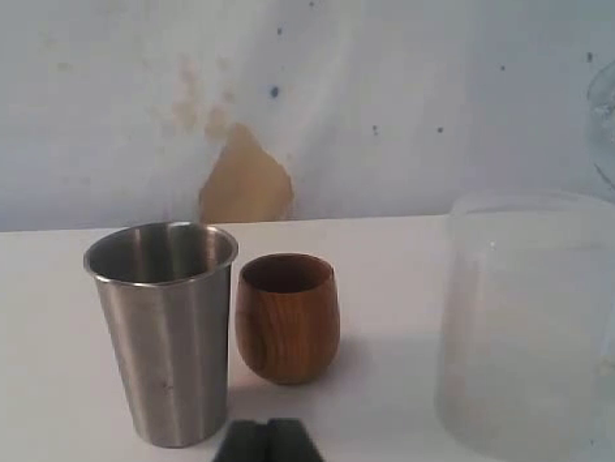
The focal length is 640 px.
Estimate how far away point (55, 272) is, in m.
0.64
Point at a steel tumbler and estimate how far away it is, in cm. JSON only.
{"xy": [166, 334], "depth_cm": 35.0}
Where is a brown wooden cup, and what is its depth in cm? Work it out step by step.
Location: (287, 316)
Edge pixels: (287, 253), (287, 385)
Size in the image = 385 - 253 = 132 px
Real size ≈ 9.5 cm
Depth = focal length * real size / size in the image = 640 * 9.5 / 132 = 46.1 cm
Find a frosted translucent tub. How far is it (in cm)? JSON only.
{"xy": [523, 326], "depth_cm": 33.3}
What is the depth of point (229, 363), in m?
0.49
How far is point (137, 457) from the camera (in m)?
0.40
